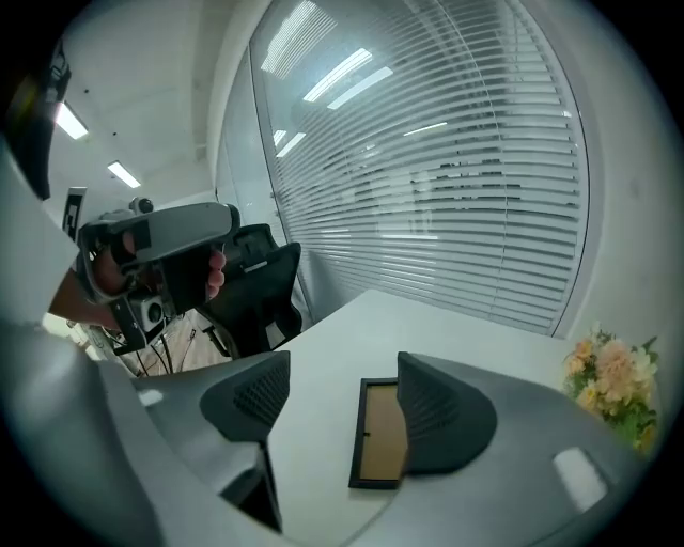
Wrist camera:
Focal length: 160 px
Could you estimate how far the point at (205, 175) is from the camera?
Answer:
3.195 m
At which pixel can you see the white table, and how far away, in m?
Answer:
(449, 322), 0.325 m
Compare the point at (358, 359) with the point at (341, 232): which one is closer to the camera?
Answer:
the point at (358, 359)
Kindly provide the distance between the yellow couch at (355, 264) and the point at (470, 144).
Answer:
I can't spot any yellow couch.
